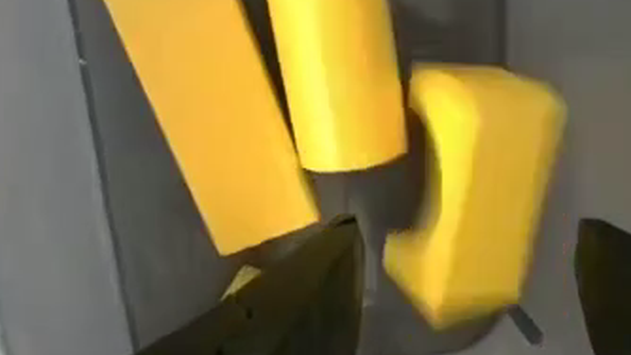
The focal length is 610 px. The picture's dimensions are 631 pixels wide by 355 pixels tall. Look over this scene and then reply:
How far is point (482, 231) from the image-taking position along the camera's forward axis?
15.0cm

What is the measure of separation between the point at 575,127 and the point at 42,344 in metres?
0.176

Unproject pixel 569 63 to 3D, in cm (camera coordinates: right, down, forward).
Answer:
(8.0, -3.6, 18.1)

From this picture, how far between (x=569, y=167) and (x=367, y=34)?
0.095m

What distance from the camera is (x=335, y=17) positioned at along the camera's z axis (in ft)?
0.438

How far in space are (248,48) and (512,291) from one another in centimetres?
9.3

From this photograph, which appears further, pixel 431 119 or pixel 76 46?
pixel 76 46

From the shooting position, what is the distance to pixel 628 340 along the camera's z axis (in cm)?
8.1

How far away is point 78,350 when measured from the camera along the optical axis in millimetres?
201

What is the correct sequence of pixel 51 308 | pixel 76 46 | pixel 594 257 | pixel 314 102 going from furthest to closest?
pixel 51 308
pixel 76 46
pixel 314 102
pixel 594 257

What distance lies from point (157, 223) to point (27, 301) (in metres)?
0.044

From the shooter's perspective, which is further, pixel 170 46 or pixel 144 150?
pixel 144 150

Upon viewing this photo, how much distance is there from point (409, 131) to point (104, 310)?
10.6 centimetres

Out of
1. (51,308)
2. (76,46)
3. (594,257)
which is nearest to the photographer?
(594,257)

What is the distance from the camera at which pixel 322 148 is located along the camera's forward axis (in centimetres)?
14.6

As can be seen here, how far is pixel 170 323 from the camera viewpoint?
0.651 feet

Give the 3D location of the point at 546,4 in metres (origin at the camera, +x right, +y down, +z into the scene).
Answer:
(0.070, -0.053, 0.175)

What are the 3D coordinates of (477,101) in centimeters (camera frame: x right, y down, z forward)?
(3.8, -1.8, 13.8)

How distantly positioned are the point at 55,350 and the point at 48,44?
3.59 inches

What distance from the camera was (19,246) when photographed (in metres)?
0.189

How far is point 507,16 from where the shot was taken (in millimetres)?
175

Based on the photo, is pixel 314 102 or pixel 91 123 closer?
pixel 314 102

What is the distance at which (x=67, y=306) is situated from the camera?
19.6 centimetres
